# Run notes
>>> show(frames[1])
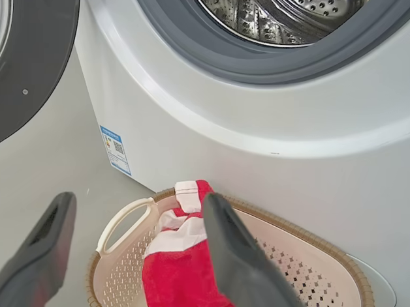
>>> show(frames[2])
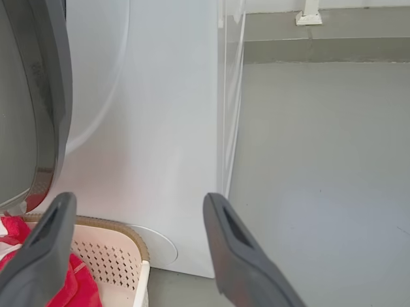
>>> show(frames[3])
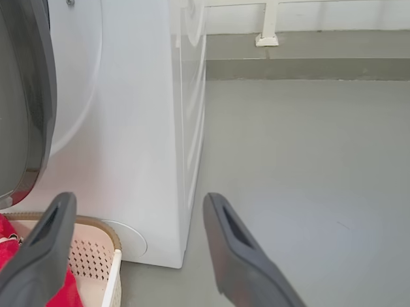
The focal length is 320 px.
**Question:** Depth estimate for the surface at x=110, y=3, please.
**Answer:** About 27.9 cm.

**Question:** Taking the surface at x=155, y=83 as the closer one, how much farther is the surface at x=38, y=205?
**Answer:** About 13.4 cm.

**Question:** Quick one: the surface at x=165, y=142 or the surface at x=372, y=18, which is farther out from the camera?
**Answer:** The surface at x=372, y=18.

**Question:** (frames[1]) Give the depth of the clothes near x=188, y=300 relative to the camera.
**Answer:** About 35.9 cm.

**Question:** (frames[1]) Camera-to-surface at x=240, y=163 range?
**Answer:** About 42.3 cm.

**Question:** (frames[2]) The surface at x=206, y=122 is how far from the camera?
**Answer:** About 30.1 cm.

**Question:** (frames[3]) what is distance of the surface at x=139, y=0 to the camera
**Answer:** About 27.7 cm.

